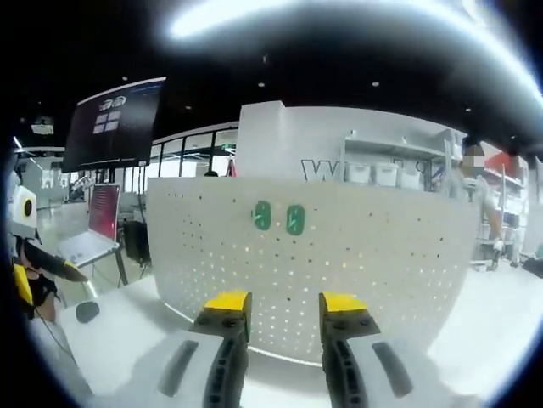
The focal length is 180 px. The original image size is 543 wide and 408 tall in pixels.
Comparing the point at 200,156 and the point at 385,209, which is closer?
the point at 385,209

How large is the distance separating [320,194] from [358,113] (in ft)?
9.420

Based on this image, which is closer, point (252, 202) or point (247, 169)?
point (252, 202)

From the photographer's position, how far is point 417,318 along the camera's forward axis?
0.672ft

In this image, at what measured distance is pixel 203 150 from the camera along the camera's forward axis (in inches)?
155.04

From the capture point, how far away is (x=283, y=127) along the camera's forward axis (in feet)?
8.869

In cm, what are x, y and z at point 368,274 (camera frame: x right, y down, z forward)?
(12.7, 9.6, 23.0)

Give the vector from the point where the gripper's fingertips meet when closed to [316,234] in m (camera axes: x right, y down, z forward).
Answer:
(0.036, -0.020, 0.122)

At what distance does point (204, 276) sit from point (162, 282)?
196mm

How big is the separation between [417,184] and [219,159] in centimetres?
380.9

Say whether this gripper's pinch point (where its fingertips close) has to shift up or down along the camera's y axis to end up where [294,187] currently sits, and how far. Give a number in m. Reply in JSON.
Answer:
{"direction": "up", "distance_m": 0.086}

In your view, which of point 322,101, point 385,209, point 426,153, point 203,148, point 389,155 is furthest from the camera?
point 203,148

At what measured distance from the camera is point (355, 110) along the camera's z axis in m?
2.406

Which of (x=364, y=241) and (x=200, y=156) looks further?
(x=200, y=156)

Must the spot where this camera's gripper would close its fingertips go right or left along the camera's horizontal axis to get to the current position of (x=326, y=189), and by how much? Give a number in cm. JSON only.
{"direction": "right", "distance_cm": 4.9}

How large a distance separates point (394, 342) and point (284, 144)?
290.9cm

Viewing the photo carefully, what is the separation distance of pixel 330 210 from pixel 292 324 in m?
0.213

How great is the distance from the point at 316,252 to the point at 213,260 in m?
0.192

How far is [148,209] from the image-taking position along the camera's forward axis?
371 mm

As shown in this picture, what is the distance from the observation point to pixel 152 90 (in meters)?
0.420

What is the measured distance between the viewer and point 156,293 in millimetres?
440

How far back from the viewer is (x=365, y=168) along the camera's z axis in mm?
1903

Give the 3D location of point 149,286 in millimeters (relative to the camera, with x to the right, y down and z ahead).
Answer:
(-470, 276, 463)

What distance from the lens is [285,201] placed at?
0.848 feet

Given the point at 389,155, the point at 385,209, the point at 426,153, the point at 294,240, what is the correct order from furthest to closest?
the point at 389,155
the point at 426,153
the point at 294,240
the point at 385,209

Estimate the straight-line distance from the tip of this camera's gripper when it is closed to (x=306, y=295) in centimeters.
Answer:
16.0

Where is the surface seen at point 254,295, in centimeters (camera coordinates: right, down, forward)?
(-5.0, 15.3, 29.1)
